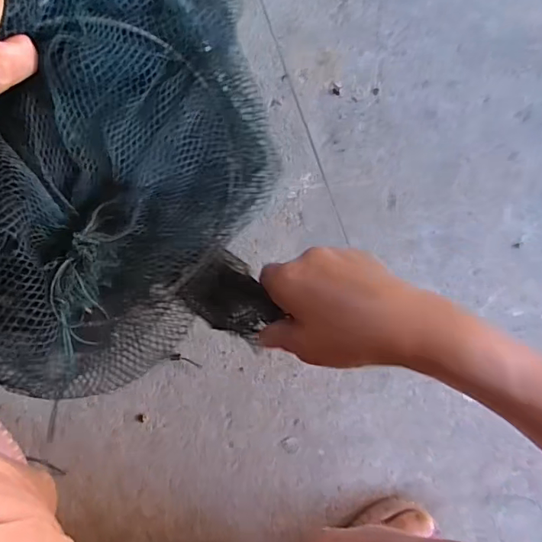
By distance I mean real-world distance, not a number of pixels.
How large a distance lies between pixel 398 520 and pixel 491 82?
0.476 m

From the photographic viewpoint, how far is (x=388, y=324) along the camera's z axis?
10.89 inches

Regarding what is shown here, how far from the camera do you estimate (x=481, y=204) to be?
0.568 metres

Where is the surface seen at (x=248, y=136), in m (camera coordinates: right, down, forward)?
(-0.019, -0.098, 0.343)

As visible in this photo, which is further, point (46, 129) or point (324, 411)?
point (324, 411)

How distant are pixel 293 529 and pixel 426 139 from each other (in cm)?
44.6

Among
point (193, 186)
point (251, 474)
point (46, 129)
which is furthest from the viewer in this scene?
point (251, 474)

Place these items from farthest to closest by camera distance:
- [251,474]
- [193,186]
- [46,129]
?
1. [251,474]
2. [193,186]
3. [46,129]

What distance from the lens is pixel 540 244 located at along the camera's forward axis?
0.582 m

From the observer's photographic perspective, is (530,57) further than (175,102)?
Yes

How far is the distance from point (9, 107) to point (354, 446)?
1.576 feet

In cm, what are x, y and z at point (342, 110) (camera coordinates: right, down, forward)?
(7.5, -18.2, 55.0)

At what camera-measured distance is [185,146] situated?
0.319 meters

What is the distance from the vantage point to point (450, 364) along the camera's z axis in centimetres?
27.0

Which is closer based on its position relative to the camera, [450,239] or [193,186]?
[193,186]

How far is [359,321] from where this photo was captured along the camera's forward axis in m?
0.284

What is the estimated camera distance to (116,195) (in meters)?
0.312

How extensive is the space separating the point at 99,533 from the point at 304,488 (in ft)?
0.744

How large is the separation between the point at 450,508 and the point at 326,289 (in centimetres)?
42.2

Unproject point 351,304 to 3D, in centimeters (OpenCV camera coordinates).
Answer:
(4.2, 1.7, 28.5)

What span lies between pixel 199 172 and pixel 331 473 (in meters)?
0.380

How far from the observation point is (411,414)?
557 mm

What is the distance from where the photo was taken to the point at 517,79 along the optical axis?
56.8 centimetres
